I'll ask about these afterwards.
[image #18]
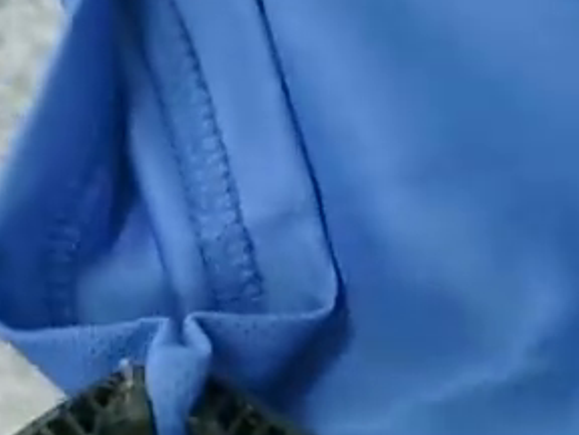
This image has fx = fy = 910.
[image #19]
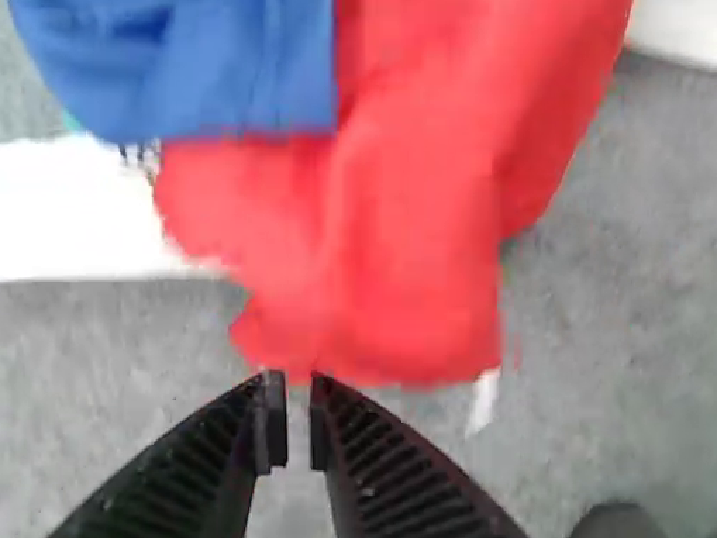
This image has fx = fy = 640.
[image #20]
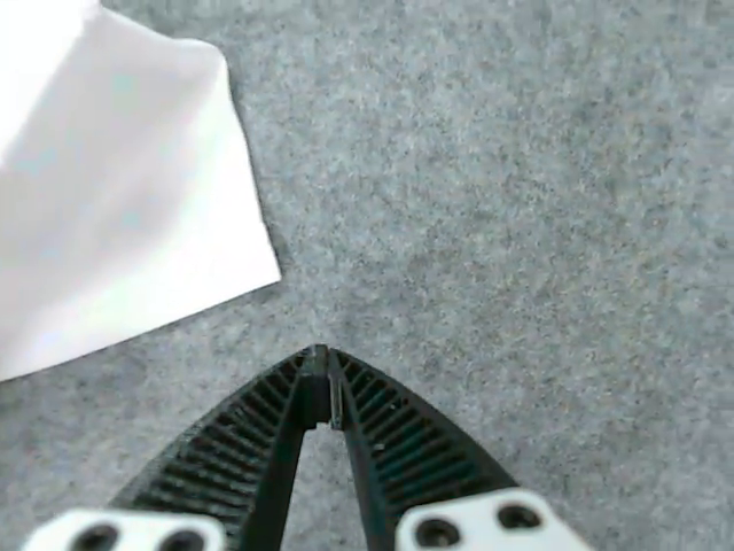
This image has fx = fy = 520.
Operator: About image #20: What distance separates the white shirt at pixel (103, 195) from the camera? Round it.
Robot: about 14 cm
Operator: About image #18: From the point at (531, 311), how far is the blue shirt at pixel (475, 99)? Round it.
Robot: about 3 cm
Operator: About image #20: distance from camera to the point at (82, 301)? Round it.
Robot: about 14 cm
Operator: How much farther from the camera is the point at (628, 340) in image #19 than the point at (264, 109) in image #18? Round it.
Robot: 12 cm
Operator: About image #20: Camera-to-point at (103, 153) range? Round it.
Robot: about 14 cm
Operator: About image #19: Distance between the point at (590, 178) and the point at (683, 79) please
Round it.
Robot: about 4 cm
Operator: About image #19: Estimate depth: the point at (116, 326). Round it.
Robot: about 24 cm
